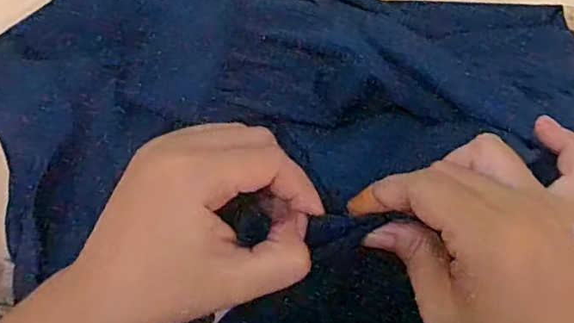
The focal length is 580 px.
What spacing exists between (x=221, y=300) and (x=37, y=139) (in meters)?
0.23

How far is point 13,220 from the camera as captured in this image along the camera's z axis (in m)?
0.41

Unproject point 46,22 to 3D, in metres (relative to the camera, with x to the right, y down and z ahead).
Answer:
(-0.181, -0.105, 0.447)

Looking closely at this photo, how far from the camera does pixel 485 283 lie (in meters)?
0.22

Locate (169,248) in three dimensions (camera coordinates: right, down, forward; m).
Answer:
(-0.046, 0.034, 0.232)

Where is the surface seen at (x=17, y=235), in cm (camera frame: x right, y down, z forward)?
(-18.2, 5.0, 40.3)

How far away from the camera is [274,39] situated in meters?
0.40

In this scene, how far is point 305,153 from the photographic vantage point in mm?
390

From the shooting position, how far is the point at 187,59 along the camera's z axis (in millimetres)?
399

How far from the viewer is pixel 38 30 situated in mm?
447

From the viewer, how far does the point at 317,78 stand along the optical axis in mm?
392

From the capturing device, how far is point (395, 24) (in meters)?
0.41

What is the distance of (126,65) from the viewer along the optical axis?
0.41m
